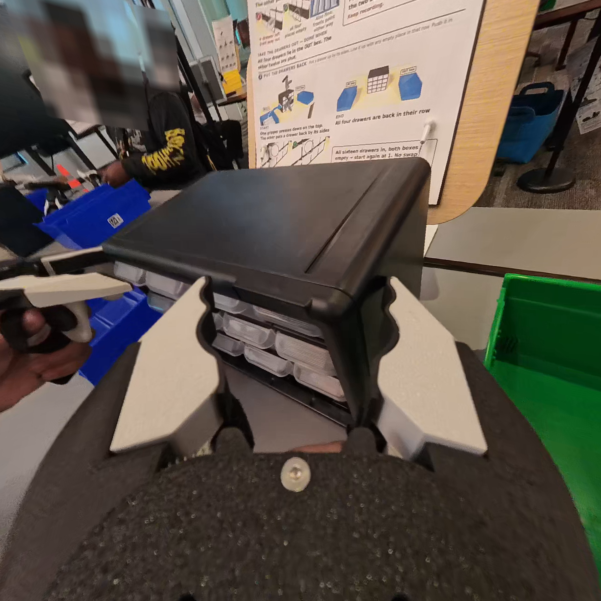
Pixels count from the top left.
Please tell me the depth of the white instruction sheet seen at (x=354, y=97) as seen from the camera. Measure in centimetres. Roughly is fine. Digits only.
30

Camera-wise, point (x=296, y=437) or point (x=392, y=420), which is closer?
point (x=392, y=420)

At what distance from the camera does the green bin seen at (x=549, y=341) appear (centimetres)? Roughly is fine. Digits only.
25

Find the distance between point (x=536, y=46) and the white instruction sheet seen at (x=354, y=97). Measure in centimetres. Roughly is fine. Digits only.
481

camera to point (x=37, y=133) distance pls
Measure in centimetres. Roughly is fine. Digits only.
269

